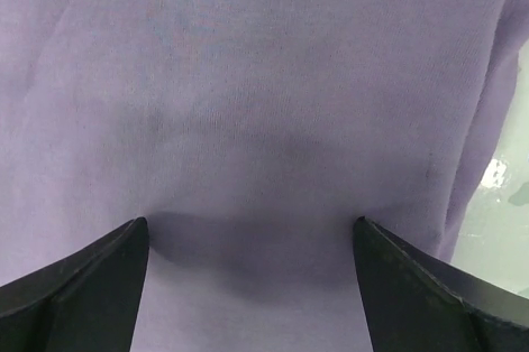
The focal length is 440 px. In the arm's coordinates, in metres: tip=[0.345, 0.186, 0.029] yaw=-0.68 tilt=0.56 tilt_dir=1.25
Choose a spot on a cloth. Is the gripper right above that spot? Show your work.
Cloth: at (251, 75)
Where the gripper would land: (249, 230)
Offset right in the image: about 0.001 m
Offset up in the image: about 0.052 m
Image right, in the arm's axes = (cos(yaw), sin(yaw)) = (cos(-0.68), sin(-0.68)) = (0.778, -0.629)
Image up, in the arm's axes = (-sin(yaw), cos(yaw)) = (0.629, 0.778)
Move = offset right * image right + offset up * image up = 0.001 * (0.778, -0.629) + 0.052 * (0.629, 0.778) = (0.033, 0.040) m
New position = tip + move = (0.345, 0.186) + (0.033, 0.040) = (0.378, 0.226) m
Length of the move = sqrt(0.033^2 + 0.040^2) = 0.052 m
Lined up (within 0.02 m)? 0.052 >= 0.02, so no
